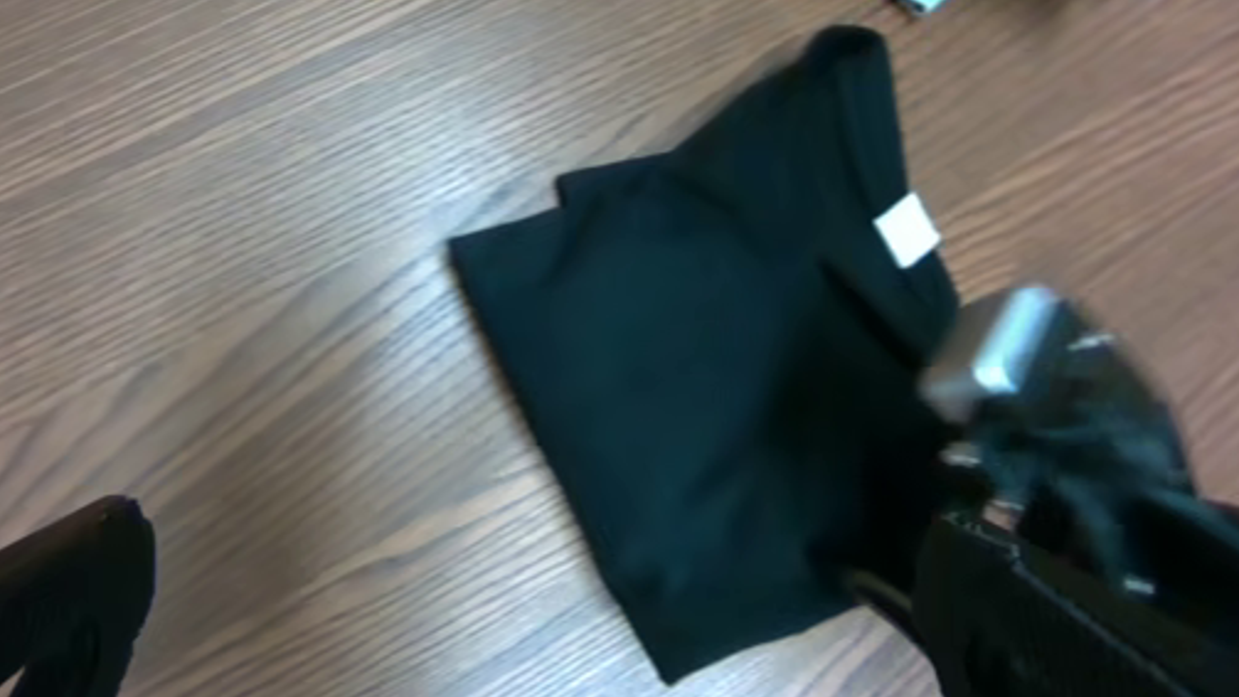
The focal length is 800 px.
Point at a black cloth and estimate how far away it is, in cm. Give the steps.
Location: (715, 331)
Edge pixels: (551, 461), (943, 271)
Size in the image = √((943 − 551)² + (461 − 271)²) = 436 px
Actual size ≈ 20.7 cm
Distance from the camera = focal length × actual size ÷ size in the image = 800 × 20.7 ÷ 436 = 38.0 cm
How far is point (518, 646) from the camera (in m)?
0.37
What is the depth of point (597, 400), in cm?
34.6
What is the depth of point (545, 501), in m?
0.38
